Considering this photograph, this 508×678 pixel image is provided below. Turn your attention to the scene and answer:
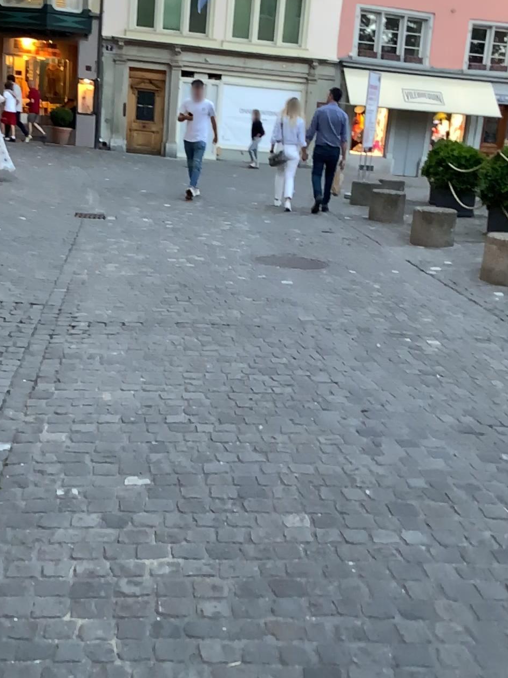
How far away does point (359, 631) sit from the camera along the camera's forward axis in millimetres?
2230

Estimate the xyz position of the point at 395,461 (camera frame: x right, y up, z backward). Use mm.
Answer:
(549, -473, -3359)

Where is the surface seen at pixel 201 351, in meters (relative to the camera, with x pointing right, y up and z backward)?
(-0.28, -0.07, -4.55)

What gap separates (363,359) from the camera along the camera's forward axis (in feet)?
15.3

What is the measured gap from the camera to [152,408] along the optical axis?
3709 millimetres

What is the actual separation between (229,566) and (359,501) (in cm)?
65

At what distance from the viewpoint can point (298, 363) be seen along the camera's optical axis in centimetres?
449

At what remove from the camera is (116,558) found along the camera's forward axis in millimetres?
2506

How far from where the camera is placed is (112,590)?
7.68 ft

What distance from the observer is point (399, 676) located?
6.78ft

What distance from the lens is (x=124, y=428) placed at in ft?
11.4

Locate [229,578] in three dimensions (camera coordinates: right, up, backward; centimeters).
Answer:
(-7, -67, -243)

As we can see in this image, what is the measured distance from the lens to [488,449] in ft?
11.8
